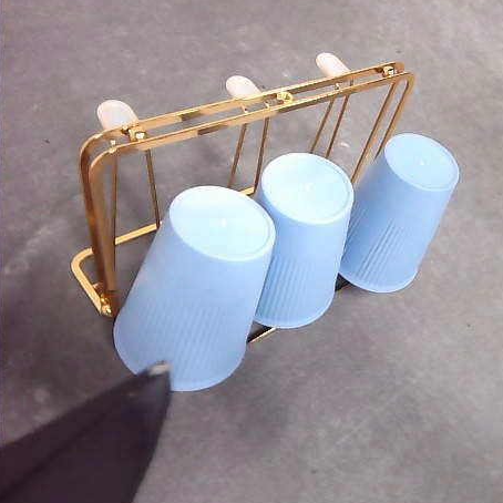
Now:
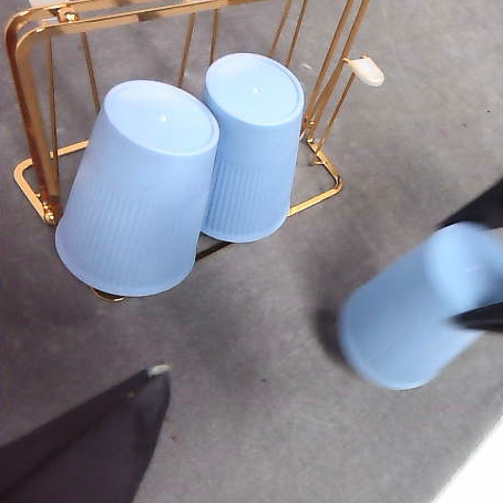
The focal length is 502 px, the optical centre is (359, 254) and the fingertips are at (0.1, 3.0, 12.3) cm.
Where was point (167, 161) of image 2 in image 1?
[227, 267]
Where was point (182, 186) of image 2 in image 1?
[238, 287]
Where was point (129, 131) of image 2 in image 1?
[191, 239]
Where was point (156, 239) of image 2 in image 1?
[213, 337]
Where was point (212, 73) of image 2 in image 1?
[266, 175]
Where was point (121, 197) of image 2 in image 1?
[181, 300]
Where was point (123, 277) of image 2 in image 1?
[179, 373]
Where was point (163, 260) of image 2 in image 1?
[218, 356]
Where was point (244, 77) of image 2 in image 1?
[296, 176]
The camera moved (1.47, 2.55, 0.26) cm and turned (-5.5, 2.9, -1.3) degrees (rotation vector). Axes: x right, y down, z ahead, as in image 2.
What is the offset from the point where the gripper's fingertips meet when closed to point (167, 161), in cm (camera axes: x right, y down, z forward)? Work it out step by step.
Same point in image 1: (227, 267)
Lens distortion: small
With the camera's turn undone = (227, 267) rotated by (5.5, -2.9, 1.3) degrees = (199, 215)
Shift in y = 215 - 161 = 54 px
Pixels from centre = 215 - 254 = -39 px
Depth = (focal length * move down - pixels from centre * move ahead) / shift = (502 * 2.55 - (-39) * 0.26) / 54 = (1280.1 - (-10.14)) / 54 = 1290.24 / 54 = 23.9 cm
Right of the camera = (x - centre x) * depth / focal length = (167 - 359) * 23.9 / 502 = -9.1 cm
Down from the camera = (y - centre y) * depth / focal length = (161 - 254) * 23.9 / 502 = -4.4 cm
From the fingertips = (right, down, depth) - fingertips = (-9.1, -4.4, 23.9) - (0.1, 3.0, 12.3) = (-9.2, -7.4, 11.6) cm
Between the fingers? no
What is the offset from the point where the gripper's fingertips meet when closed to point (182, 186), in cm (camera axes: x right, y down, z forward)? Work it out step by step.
Same point in image 1: (238, 287)
Lens distortion: small
With the camera's turn undone = (238, 287) rotated by (5.5, -2.9, 1.3) degrees = (211, 236)
Shift in y = 236 - 186 = 50 px
Pixels from centre = 236 - 254 = -18 px
Depth = (focal length * move down - pixels from centre * move ahead) / shift = (502 * 2.55 - (-18) * 0.26) / 50 = (1280.1 - (-4.68)) / 50 = 1284.78 / 50 = 25.7 cm
Right of the camera = (x - centre x) * depth / focal length = (182 - 359) * 25.7 / 502 = -9.1 cm
Down from the camera = (y - centre y) * depth / focal length = (186 - 254) * 25.7 / 502 = -3.5 cm
From the fingertips = (right, down, depth) - fingertips = (-9.1, -3.5, 25.7) - (0.1, 3.0, 12.3) = (-9.2, -6.5, 13.4) cm
Between the fingers? no
